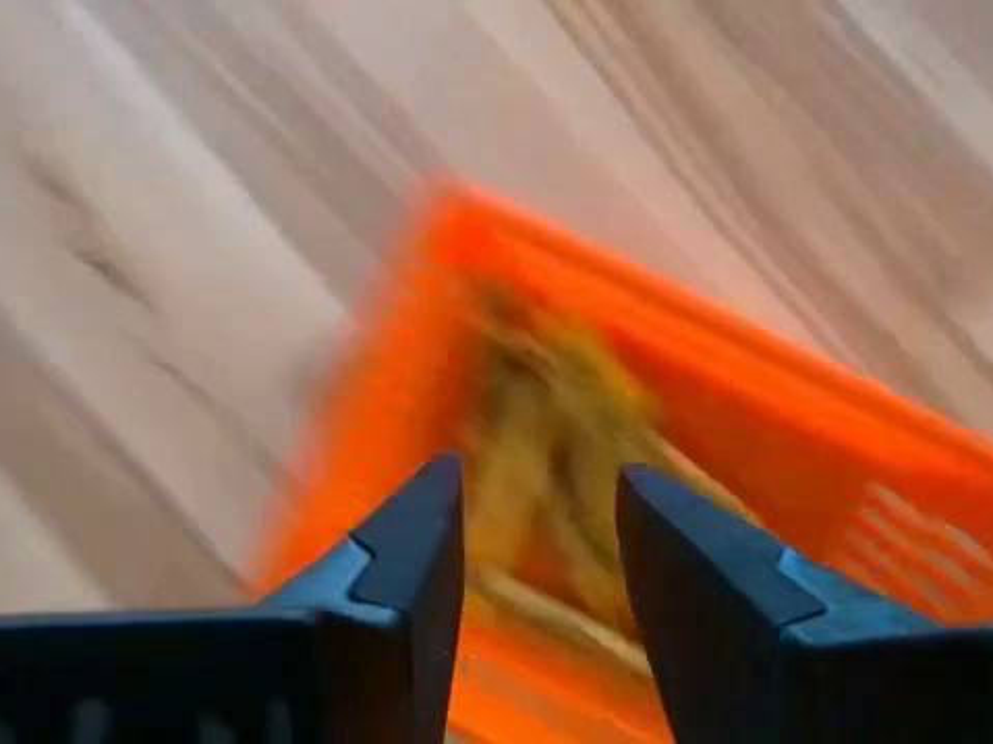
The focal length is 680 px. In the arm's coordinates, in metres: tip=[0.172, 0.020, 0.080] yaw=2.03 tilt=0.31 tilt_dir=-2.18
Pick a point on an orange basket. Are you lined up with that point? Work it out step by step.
Orange basket: pixel (542, 432)
Going straight down, the gripper lands at: (575, 414)
Error right in the image ≈ -0.009 m
Error up in the image ≈ -0.005 m
Image right, in the arm's axes = (cos(yaw), sin(yaw)) = (cos(2.03), sin(2.03)) = (-0.443, 0.896)
Image up, in the arm's axes = (-sin(yaw), cos(yaw)) = (-0.896, -0.443)
Move = error right × image right + error up × image up = -0.009 × (-0.443, 0.896) + (-0.005) × (-0.896, -0.443) = (0.008, -0.006) m
Target = tip + move = (0.172, 0.020) + (0.008, -0.006) = (0.180, 0.014) m
Distance to move = √(0.008² + (-0.006)²) = 0.010 m
Lined up (within 0.02 m)? 0.010 < 0.02, so yes
